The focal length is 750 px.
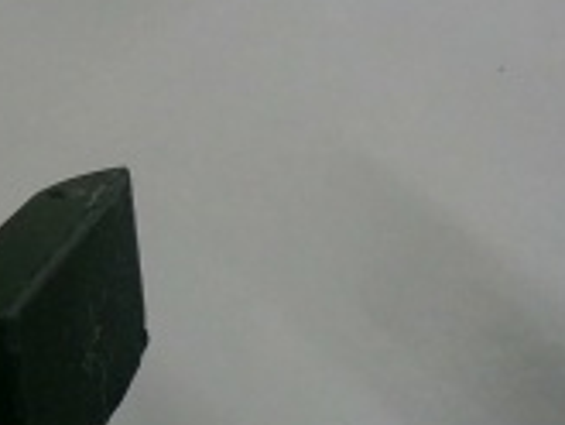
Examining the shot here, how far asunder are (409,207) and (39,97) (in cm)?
11.6

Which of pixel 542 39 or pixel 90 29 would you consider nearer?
pixel 542 39

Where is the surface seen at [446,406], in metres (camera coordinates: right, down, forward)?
(0.031, 0.036, 0.137)

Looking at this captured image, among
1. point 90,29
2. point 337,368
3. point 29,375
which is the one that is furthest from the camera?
point 90,29

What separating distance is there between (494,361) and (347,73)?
0.08m

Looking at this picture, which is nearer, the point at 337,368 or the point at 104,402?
the point at 104,402

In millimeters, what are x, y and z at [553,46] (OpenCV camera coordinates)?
(63, -38, 168)

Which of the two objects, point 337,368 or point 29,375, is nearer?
point 29,375

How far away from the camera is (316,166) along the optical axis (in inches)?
6.85

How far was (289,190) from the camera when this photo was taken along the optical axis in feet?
0.57

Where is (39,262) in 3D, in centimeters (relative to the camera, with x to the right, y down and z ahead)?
(-2.5, 0.5, 7.8)

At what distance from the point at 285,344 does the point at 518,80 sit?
7.9 cm

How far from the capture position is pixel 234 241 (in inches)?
6.77

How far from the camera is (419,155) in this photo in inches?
6.53

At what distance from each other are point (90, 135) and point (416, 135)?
0.09 metres

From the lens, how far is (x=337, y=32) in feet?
0.63

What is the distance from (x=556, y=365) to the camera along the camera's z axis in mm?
133

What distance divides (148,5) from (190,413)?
0.12 m

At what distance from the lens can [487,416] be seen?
0.438 ft

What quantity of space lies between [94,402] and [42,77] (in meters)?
0.16

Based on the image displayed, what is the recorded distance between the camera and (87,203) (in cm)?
9.1

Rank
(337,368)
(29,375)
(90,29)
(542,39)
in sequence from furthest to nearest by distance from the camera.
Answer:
(90,29)
(542,39)
(337,368)
(29,375)

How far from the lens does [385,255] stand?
15.7 centimetres
